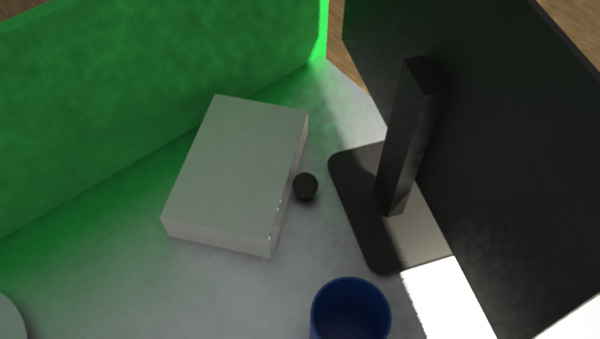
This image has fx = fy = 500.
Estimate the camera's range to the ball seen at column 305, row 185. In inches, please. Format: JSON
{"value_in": 29.1}
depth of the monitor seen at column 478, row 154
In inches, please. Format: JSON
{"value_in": 19.3}
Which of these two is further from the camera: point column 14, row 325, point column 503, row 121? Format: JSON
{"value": "point column 14, row 325"}
